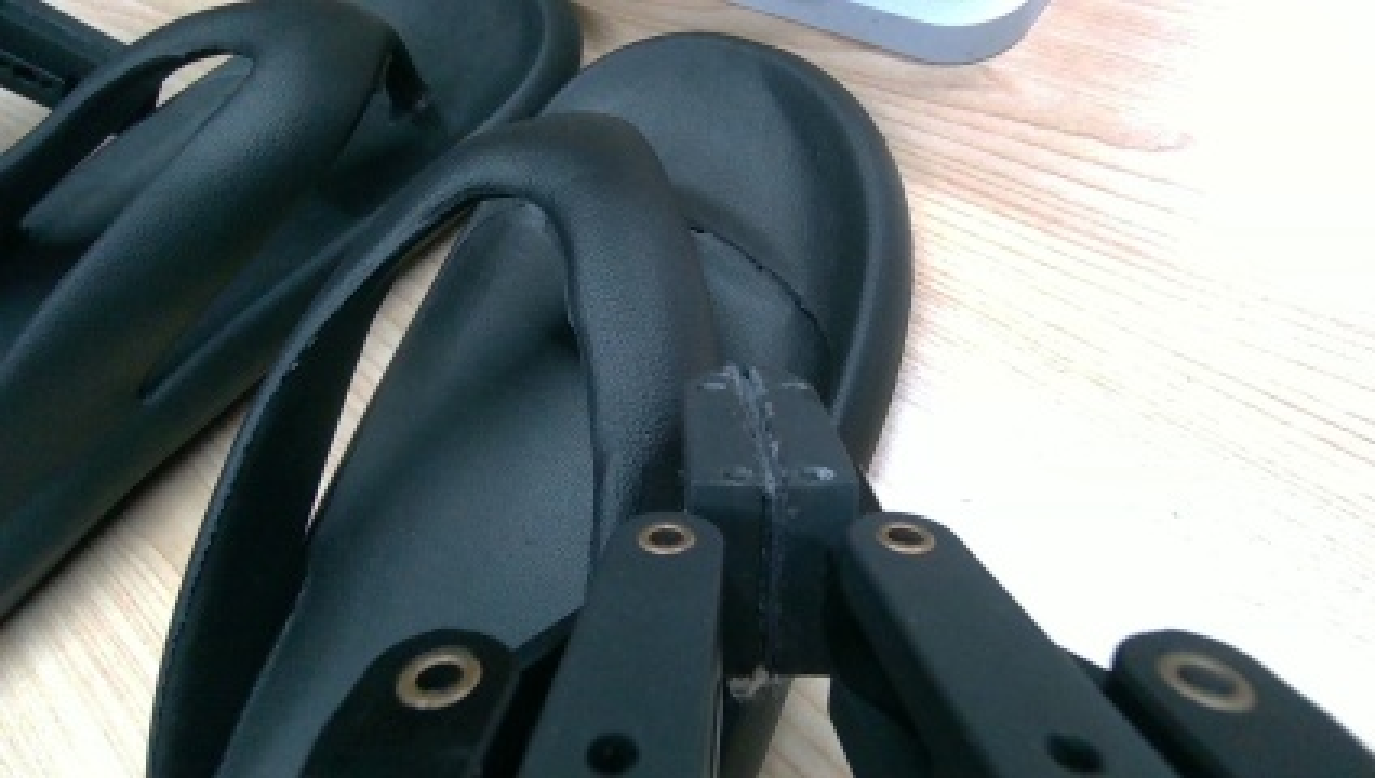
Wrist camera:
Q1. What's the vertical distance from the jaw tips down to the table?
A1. 1.9 inches

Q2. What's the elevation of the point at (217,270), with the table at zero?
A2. 1.7 inches

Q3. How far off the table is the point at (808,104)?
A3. 1.0 inches

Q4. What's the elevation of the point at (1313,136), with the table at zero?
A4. 0.0 inches

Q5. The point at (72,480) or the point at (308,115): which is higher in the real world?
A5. The point at (308,115)

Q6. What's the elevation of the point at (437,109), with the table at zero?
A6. 0.7 inches

